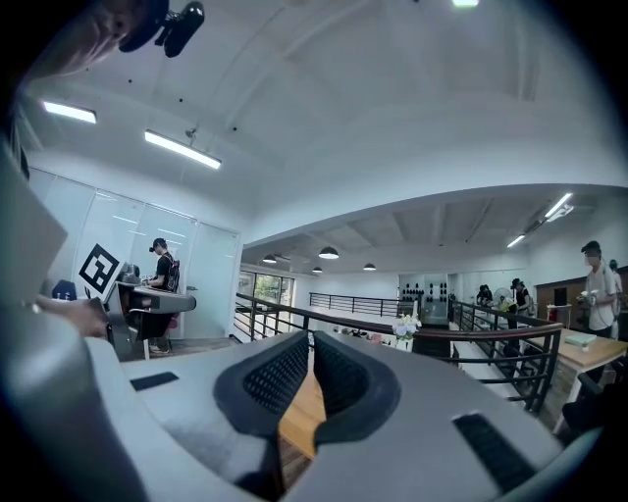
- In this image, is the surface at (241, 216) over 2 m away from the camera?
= Yes
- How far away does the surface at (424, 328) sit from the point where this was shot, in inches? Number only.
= 38.8
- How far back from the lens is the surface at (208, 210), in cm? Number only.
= 266.5
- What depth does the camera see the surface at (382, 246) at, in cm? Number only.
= 656.9
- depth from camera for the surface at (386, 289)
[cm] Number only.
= 659.1
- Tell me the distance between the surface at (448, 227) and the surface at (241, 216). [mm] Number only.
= 6445
